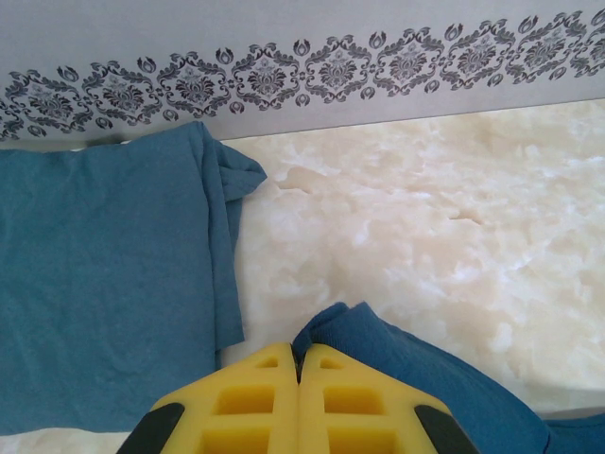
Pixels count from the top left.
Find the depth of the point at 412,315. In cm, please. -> About 29.9 cm.
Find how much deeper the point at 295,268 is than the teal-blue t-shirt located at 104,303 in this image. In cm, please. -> About 5.6 cm.
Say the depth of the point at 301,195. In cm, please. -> About 34.5 cm.
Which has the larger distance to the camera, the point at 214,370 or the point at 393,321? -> The point at 393,321.
